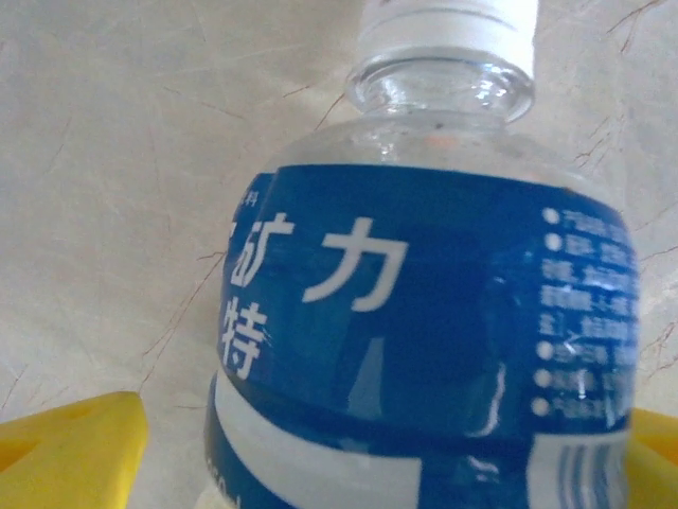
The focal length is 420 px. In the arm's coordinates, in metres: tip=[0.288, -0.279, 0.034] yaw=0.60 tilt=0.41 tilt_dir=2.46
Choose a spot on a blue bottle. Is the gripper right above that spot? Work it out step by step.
Blue bottle: pixel (424, 318)
Where the gripper would land: (343, 388)
Error right in the picture ≈ 0.014 m
Error up in the picture ≈ 0.031 m
Picture right, in the arm's axes = (cos(yaw), sin(yaw)) = (cos(0.60), sin(0.60)) = (0.825, 0.565)
Picture up, in the arm's axes = (-sin(yaw), cos(yaw)) = (-0.565, 0.825)
Move = error right · picture right + error up · picture up = 0.014 · (0.825, 0.565) + 0.031 · (-0.565, 0.825) = (-0.006, 0.033) m
Target = tip + move = (0.288, -0.279) + (-0.006, 0.033) = (0.282, -0.246) m
Length of the move = √((-0.006)² + 0.033²) = 0.034 m
Lined up (within 0.02 m)? 0.034 ≥ 0.02, so no
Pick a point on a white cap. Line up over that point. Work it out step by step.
White cap: pixel (445, 16)
Where the gripper would land: (343, 388)
Error right in the picture ≈ 0.020 m
Error up in the picture ≈ 0.075 m
Picture right, in the arm's axes = (cos(yaw), sin(yaw)) = (cos(0.60), sin(0.60)) = (0.825, 0.565)
Picture up, in the arm's axes = (-sin(yaw), cos(yaw)) = (-0.565, 0.825)
Move = error right · picture right + error up · picture up = 0.020 · (0.825, 0.565) + 0.075 · (-0.565, 0.825) = (-0.026, 0.073) m
Target = tip + move = (0.288, -0.279) + (-0.026, 0.073) = (0.262, -0.206) m
Length of the move = √((-0.026)² + 0.073²) = 0.077 m
Lined up to begin with (within 0.02 m)? 0.077 ≥ 0.02, so no
